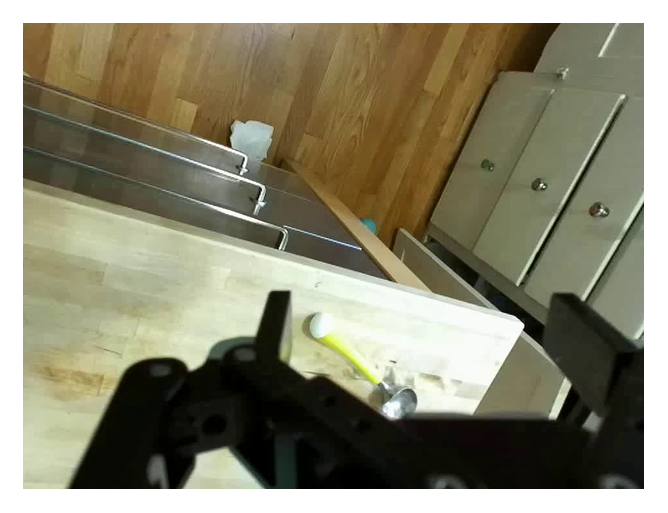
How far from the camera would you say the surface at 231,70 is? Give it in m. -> 1.23 meters.
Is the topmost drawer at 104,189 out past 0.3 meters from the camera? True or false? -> true
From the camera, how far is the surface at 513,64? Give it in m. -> 1.42 meters from the camera.
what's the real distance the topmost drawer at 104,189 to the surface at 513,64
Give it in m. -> About 1.30 meters apart.
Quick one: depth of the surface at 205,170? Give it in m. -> It's roughly 0.74 meters from the lens.
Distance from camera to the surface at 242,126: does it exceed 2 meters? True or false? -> false
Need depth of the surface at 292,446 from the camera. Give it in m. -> About 0.10 meters.
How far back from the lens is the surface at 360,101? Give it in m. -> Close to 1.35 meters.
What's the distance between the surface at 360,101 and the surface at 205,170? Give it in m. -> It comes to 0.73 meters.
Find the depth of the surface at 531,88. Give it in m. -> Around 1.25 meters.
